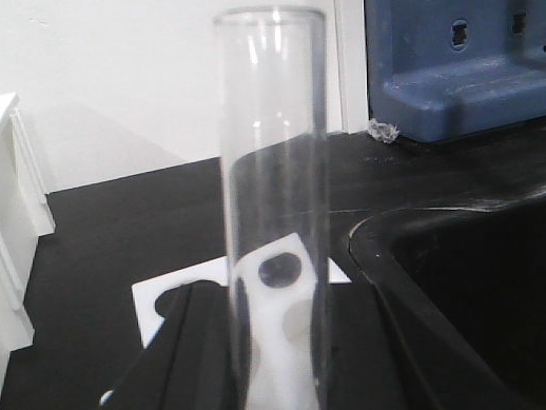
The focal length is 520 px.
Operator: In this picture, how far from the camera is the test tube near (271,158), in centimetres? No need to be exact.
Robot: 9cm, roughly.
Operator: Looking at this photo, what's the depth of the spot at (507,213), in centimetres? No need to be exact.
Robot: Roughly 39cm.
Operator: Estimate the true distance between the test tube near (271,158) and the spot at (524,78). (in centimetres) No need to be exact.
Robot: 48cm
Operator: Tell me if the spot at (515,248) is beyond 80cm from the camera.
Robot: nope
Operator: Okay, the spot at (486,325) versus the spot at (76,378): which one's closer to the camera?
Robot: That's the spot at (76,378).
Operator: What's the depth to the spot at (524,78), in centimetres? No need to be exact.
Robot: It's 49cm away.
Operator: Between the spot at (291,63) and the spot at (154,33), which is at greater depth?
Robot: Probably the spot at (154,33).
